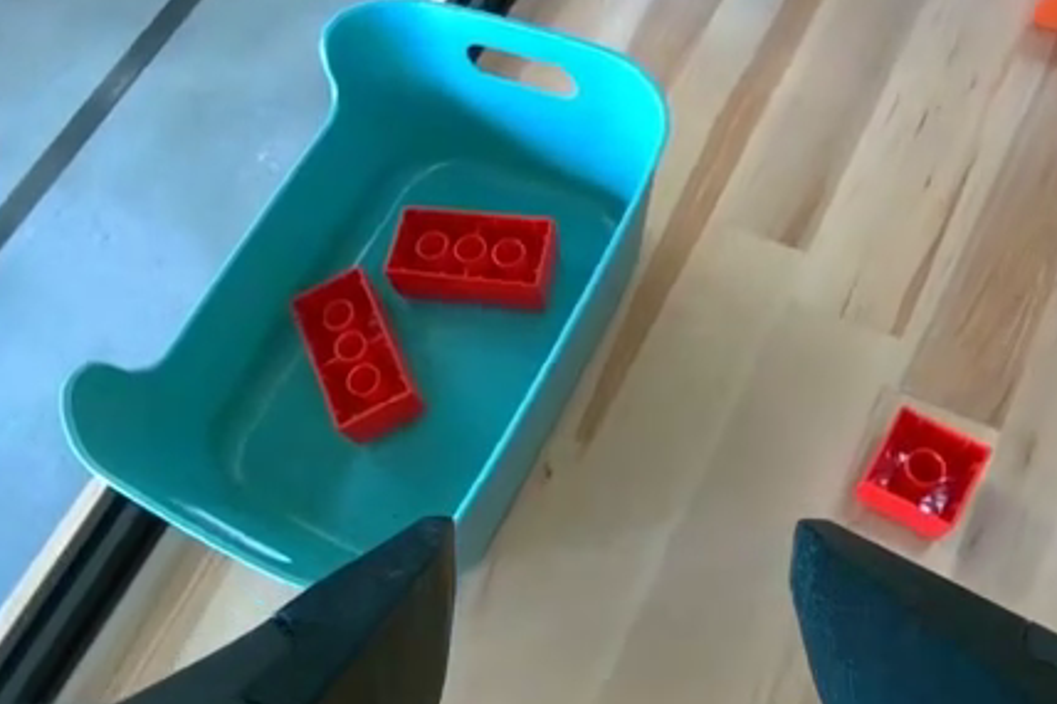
Prompt: If the camera were level and pointing due south, would the red cube located at (924, 470) be toward the west or east?
Response: west

Prompt: Would tapping the red cube located at (924, 470) from the left move it closer to the middle of the image?
Response: no

